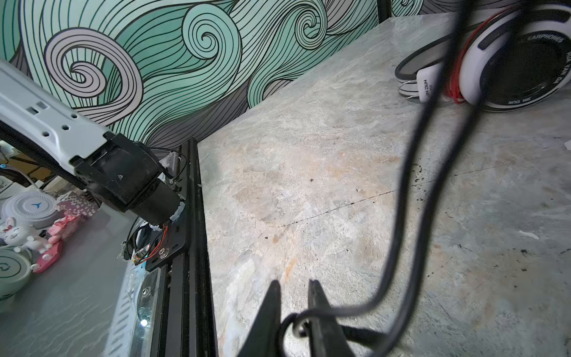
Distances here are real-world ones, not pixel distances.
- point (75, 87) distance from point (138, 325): 53.8 cm.
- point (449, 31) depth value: 43.9 cm.
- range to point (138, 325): 25.4 cm.
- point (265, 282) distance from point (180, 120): 54.7 cm.
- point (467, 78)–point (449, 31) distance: 30.8 cm.
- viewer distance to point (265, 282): 22.7 cm.
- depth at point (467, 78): 23.7 cm.
